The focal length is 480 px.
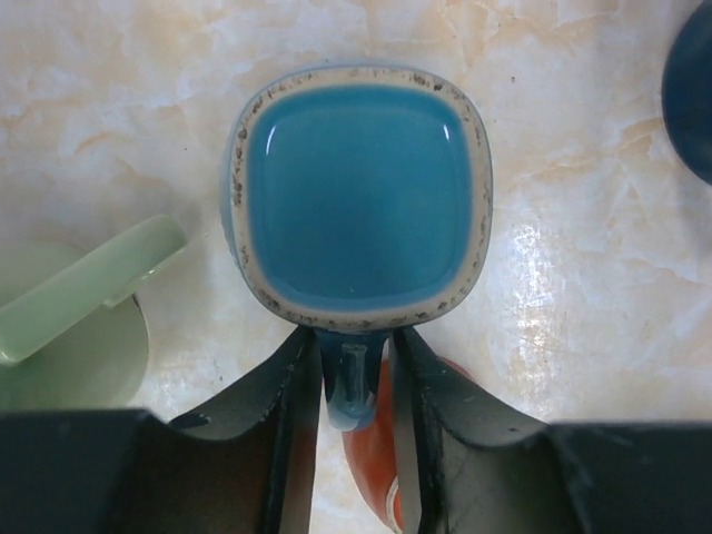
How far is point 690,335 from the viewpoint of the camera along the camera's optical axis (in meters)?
0.210

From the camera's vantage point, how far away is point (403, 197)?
9.4 cm

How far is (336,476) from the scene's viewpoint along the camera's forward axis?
21.4 centimetres

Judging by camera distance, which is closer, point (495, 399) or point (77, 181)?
point (495, 399)

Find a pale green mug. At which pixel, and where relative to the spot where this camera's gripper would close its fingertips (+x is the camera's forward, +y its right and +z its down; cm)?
(9, 323), offset (-2.6, -9.0, -0.5)

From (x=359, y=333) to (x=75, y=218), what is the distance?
143 mm

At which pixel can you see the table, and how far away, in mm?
(565, 267), 202 mm

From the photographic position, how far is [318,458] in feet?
0.698

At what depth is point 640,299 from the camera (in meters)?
0.206

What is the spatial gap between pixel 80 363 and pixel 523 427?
0.140 meters

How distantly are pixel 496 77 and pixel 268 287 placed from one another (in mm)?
141

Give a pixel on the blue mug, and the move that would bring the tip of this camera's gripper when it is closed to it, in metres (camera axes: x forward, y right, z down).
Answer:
[359, 195], offset (-0.056, 0.001, -0.033)

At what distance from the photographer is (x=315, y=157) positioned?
91 millimetres

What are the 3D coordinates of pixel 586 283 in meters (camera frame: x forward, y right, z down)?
(0.204, 0.098, 0.007)

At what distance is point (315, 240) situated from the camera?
95 millimetres

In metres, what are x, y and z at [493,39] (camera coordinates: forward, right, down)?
(0.186, 0.053, -0.088)

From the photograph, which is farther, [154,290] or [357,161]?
[154,290]

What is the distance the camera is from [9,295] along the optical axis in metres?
0.135

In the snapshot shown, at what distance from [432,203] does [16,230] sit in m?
0.180

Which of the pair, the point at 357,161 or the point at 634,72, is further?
the point at 634,72
